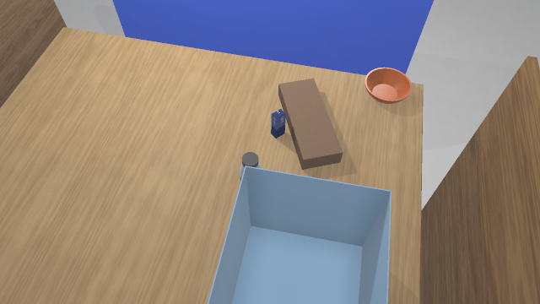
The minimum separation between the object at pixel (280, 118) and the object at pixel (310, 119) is 13mm.
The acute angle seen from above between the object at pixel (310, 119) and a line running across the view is 77 degrees.
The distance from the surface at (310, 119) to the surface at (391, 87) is 250mm.
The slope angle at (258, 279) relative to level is 0 degrees.
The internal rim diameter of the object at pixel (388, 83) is 102mm.
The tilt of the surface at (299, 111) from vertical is 90 degrees.
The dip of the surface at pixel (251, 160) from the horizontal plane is 1 degree.
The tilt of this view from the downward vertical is 35 degrees.
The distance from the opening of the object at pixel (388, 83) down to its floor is 32mm.
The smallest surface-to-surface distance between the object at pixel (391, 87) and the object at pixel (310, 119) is 113mm.
